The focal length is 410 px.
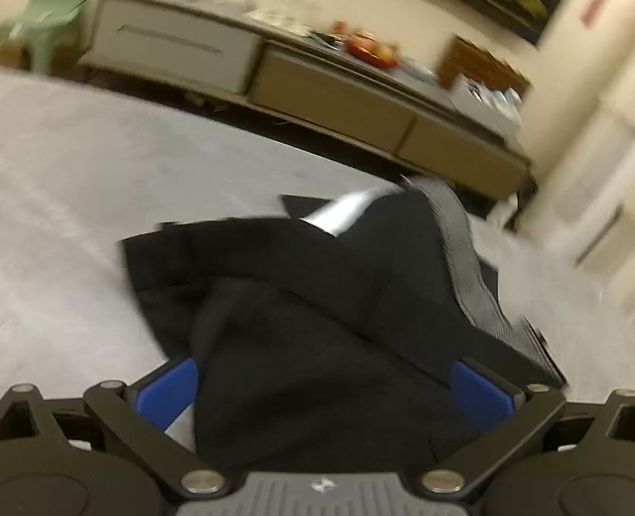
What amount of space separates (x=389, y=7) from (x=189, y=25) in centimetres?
79.0

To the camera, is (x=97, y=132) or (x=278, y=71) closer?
(x=97, y=132)

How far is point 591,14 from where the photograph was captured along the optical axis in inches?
49.56

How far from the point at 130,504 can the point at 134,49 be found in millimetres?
1515

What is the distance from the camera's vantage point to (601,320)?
0.558 metres

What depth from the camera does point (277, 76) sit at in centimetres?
124.4

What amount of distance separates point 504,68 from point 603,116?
0.491 metres

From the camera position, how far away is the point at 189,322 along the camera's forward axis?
26.2 centimetres

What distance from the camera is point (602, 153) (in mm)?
1352

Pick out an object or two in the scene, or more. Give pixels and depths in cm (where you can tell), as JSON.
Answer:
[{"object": "black garment", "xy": [321, 312]}, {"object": "long low sideboard", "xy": [321, 84], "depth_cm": 126.0}, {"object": "grey table", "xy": [23, 203], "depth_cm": 28.6}, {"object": "grey ribbed band", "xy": [462, 253]}]

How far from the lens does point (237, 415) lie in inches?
8.17

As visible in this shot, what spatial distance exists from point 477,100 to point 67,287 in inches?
54.76

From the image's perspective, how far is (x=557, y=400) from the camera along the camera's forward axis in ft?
0.263

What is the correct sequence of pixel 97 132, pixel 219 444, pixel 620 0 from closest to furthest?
pixel 219 444 < pixel 97 132 < pixel 620 0

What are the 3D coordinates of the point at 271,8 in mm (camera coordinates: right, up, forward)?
(-168, 885, 1224)

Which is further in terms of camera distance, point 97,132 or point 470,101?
point 470,101

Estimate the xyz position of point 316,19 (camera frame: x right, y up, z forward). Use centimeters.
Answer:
(-0.9, 96.0, 141.6)

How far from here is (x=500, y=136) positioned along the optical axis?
1373mm
